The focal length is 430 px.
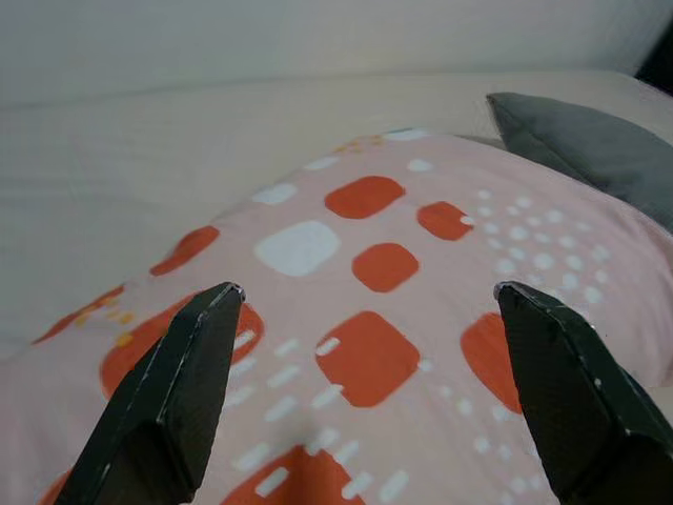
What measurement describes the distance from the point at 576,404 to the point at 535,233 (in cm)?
29.5

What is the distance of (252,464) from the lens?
207 millimetres

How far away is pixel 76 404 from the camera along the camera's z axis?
0.23 m

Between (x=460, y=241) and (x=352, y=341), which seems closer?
(x=352, y=341)

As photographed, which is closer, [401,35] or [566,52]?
[401,35]

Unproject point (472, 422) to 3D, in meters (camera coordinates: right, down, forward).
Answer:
(0.073, 0.094, 0.236)

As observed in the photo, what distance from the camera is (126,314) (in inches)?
10.89

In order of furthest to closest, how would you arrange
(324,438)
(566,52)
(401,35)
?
(566,52) > (401,35) > (324,438)

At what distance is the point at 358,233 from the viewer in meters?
0.31

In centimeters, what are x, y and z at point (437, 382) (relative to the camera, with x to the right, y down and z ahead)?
(5.5, 7.5, 24.4)

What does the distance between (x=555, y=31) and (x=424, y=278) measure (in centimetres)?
92.1

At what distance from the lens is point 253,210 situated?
34.2cm

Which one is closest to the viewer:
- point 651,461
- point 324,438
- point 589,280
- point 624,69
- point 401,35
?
point 651,461

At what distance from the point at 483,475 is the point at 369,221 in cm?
18.1

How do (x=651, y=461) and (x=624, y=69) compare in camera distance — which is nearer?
(x=651, y=461)

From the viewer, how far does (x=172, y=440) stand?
0.223 ft

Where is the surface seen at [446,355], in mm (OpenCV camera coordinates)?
(63, 62, 256)

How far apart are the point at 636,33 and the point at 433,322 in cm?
114.6

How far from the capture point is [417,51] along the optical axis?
868 millimetres

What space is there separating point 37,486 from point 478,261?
289 mm

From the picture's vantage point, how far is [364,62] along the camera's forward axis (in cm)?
85.0

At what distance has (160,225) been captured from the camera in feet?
1.74

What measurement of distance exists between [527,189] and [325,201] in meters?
0.19
